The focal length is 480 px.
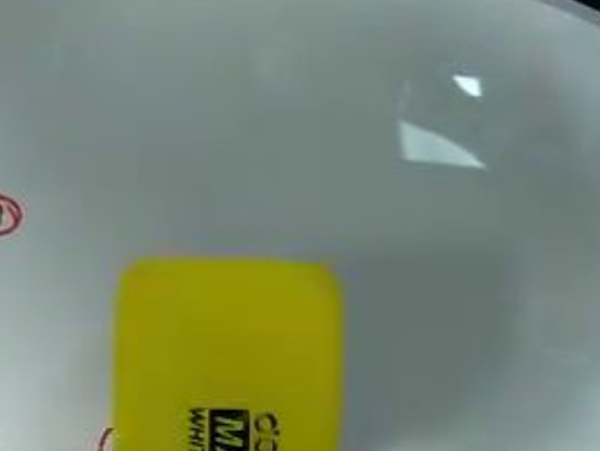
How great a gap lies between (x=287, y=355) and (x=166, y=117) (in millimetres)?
107

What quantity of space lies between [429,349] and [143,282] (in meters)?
0.111

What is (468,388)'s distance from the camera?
0.165m

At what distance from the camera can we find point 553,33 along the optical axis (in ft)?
0.752

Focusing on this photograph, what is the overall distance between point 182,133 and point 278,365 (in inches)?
4.01

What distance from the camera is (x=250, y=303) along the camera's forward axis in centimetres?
9.4

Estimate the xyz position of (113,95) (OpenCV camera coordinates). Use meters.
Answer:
(-0.067, -0.049, 0.163)

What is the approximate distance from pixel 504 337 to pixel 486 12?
158 mm

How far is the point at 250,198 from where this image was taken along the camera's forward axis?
164 millimetres

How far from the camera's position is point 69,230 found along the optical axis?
14.7 cm

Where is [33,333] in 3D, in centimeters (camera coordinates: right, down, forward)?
(-8.6, 3.4, 13.6)

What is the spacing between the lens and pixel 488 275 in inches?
7.02

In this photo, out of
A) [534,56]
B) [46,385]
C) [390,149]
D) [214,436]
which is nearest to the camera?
[214,436]

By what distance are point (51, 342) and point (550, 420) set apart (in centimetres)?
19.3

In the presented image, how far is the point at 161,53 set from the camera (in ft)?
0.564

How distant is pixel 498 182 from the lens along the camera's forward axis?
191 mm

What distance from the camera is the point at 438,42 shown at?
0.204 meters

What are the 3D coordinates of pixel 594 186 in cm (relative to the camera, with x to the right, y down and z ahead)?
(14.6, -2.2, 20.6)

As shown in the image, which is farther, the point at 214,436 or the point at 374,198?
the point at 374,198

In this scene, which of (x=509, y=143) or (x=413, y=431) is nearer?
(x=413, y=431)

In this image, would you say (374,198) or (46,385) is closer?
(46,385)

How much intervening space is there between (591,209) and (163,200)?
0.629ft

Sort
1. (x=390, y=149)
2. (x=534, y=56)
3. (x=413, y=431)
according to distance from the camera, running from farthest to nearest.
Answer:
(x=534, y=56), (x=390, y=149), (x=413, y=431)
